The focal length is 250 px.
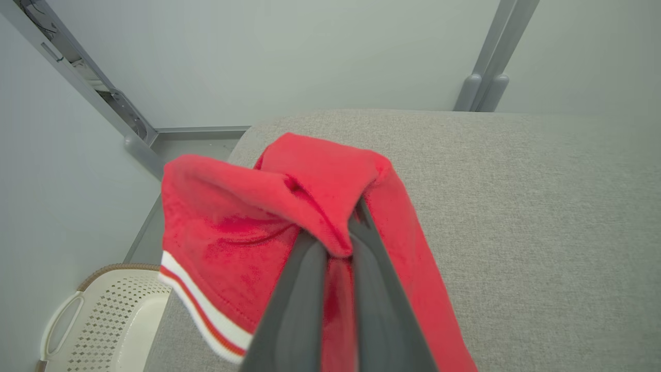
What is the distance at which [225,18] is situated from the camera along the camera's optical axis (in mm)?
552

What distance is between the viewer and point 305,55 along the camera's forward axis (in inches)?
24.12

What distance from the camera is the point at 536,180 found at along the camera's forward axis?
0.286 m

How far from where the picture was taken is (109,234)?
55.2 centimetres

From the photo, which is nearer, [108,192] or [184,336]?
[184,336]

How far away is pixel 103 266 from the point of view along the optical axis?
539mm

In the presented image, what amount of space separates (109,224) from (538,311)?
0.755 meters

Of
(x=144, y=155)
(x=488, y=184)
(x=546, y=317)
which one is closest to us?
(x=546, y=317)

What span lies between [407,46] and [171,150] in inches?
31.14

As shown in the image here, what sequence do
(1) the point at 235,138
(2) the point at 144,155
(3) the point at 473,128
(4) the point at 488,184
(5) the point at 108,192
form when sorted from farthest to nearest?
(1) the point at 235,138, (2) the point at 144,155, (5) the point at 108,192, (3) the point at 473,128, (4) the point at 488,184

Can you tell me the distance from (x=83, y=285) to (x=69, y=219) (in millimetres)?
140

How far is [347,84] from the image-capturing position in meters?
0.673

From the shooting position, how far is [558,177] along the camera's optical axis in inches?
11.27

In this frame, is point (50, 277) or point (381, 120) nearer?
point (381, 120)

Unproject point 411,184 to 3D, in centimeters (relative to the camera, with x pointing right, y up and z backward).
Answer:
(9.5, -0.7, -29.6)

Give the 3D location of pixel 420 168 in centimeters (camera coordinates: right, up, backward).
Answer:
(11.0, 1.2, -31.0)

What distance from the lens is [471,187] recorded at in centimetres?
28.7

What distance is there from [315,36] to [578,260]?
59.4 cm

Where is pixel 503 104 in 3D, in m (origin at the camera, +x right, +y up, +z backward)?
(0.474, 0.203, -0.685)

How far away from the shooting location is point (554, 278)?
225mm

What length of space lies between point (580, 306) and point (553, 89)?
25.42 inches

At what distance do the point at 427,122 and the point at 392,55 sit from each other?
0.311 meters

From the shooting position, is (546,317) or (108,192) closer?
(546,317)
